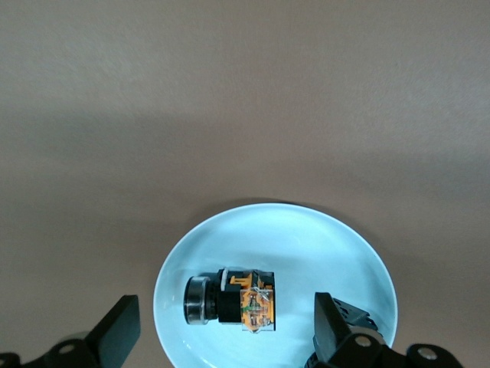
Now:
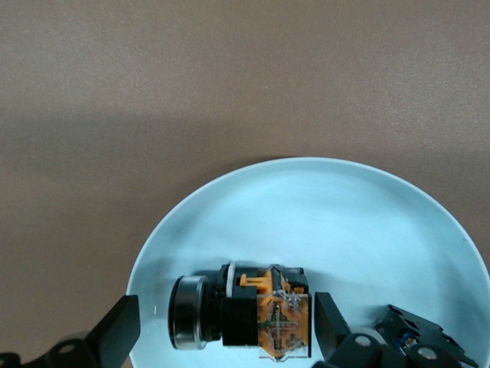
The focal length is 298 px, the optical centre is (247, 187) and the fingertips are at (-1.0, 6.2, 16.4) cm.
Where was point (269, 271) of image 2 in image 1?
[251, 274]
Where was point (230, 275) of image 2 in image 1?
[224, 276]
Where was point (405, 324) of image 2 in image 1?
[340, 311]
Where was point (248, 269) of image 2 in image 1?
[237, 272]
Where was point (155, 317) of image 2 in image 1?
[173, 304]
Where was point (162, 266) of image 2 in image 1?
[179, 269]
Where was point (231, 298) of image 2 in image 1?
[224, 291]
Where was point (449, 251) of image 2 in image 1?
[370, 263]
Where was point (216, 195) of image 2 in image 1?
[215, 224]
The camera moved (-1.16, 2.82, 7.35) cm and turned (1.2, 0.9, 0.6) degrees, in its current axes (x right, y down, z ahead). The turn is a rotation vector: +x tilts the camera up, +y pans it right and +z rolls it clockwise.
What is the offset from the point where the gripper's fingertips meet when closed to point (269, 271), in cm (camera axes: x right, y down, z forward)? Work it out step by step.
In image 1: (251, 274)
Lens distortion: small
Without the rotation = (251, 274) rotated by (-1.2, -0.9, -0.6) degrees = (247, 281)
Parallax in x = 247 − 269 = -22 px
Pixels from centre = 247 − 247 = 0 px
Depth = (focal length × move right − pixels from centre × move ahead) ÷ parallax = (298 × (-1.16) − 0 × 7.35) ÷ (-22) = (-345.68 − 0) ÷ (-22) = -345.68 ÷ (-22) = 15.7 cm
Right of the camera = (x − centre x) × depth ÷ focal length = (269 − 247) × 15.7 ÷ 298 = 1.2 cm
Down from the camera = (y − centre y) × depth ÷ focal length = (271 − 187) × 15.7 ÷ 298 = 4.4 cm
Offset = (right, down, depth) − fingertips = (1.2, 4.4, 15.7) − (-1.0, 6.2, 16.4) = (2.2, -1.8, -0.7) cm
Would the fingertips close on that exact spot? no
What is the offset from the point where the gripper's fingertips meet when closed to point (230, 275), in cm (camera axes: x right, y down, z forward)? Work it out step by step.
In image 1: (224, 276)
Lens distortion: small
Without the rotation = (224, 276) rotated by (-1.2, -0.9, -0.6) degrees = (220, 283)
Parallax in x = 220 − 230 = -10 px
Pixels from centre = 220 − 247 = -27 px
Depth = (focal length × move right − pixels from centre × move ahead) ÷ parallax = (298 × (-1.16) − (-27) × 7.35) ÷ (-10) = (-345.68 − (-198.45)) ÷ (-10) = -147.23 ÷ (-10) = 14.7 cm
Right of the camera = (x − centre x) × depth ÷ focal length = (230 − 247) × 14.7 ÷ 298 = -0.8 cm
Down from the camera = (y − centre y) × depth ÷ focal length = (275 − 187) × 14.7 ÷ 298 = 4.3 cm
Offset = (right, down, depth) − fingertips = (-0.8, 4.3, 14.7) − (-1.0, 6.2, 16.4) = (0.2, -1.9, -1.7) cm
Would the fingertips close on that exact spot? no
